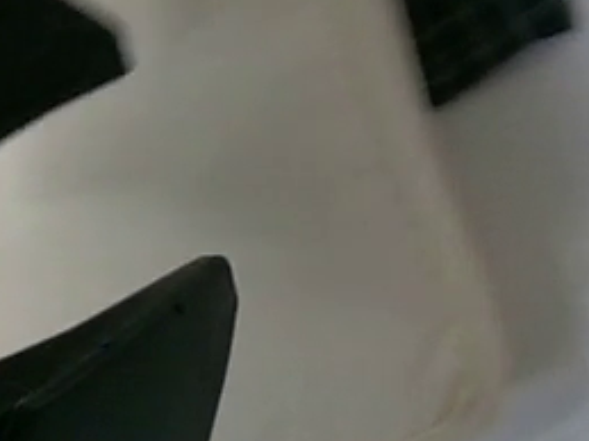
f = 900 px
depth of the spot at x=35, y=171 (inches)	12
the spot at x=139, y=283 depth estimate (inches)	11
closer to camera (the spot at x=80, y=73 vs the spot at x=349, y=112)	spot at x=80, y=73
the spot at x=267, y=89 z distance from camera (inches)	11
viewer distance to the spot at x=335, y=205 (inches)	10
the spot at x=294, y=248 depth estimate (inches)	10
